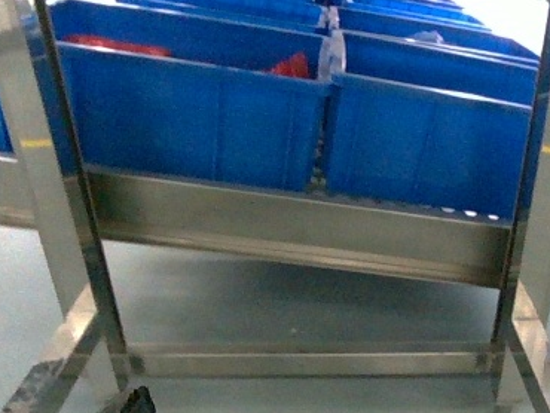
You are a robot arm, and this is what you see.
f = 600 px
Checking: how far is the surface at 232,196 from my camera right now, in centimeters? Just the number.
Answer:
83.2
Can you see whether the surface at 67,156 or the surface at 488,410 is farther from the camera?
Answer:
surface at 488,410
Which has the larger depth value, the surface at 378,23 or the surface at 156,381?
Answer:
surface at 378,23
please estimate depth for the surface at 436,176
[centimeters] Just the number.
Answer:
86.0
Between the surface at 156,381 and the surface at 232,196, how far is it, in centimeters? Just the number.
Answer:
34.7
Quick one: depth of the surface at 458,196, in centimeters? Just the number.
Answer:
87.3
